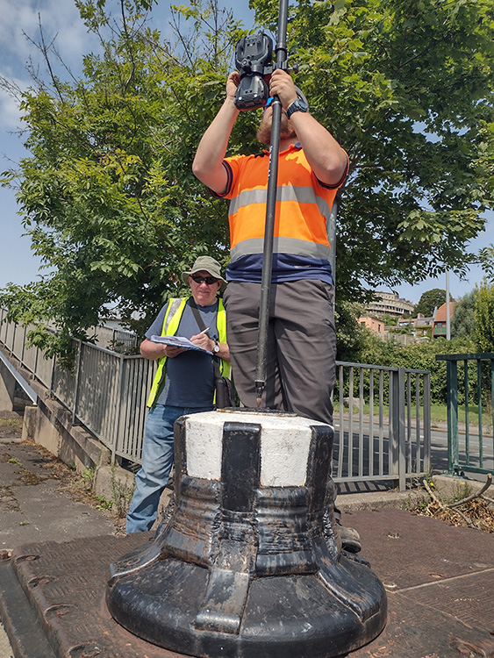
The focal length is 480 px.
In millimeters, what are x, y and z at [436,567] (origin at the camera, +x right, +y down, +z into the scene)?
(890, 1119, 2275)

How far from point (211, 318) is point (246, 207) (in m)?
1.59

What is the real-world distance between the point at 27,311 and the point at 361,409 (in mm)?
5517

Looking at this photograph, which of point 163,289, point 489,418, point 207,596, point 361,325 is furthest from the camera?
point 361,325

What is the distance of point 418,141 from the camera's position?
7.05 metres

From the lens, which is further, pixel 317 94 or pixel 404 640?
pixel 317 94

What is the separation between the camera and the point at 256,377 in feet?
5.56

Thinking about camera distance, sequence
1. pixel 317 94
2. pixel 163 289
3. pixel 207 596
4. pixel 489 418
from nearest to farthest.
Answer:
pixel 207 596 < pixel 317 94 < pixel 163 289 < pixel 489 418

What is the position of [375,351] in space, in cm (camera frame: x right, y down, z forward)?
(676, 118, 2555)

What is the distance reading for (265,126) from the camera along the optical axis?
7.16 ft

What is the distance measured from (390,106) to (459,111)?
1.74 metres

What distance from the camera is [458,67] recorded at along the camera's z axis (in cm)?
657

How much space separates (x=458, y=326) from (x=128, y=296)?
153 ft

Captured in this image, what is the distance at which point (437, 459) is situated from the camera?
9.41 m

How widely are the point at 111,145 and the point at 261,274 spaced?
8178 mm

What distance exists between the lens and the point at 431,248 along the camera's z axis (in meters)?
7.65

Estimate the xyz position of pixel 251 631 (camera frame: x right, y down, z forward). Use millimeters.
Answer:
(11, 732, 1173)

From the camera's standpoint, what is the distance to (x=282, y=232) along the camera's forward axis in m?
1.99

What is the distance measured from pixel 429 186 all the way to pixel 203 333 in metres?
5.32

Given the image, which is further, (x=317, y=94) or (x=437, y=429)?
(x=437, y=429)

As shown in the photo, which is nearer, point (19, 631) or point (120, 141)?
point (19, 631)

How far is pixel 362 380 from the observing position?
479 centimetres

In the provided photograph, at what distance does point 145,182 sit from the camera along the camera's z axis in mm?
8547
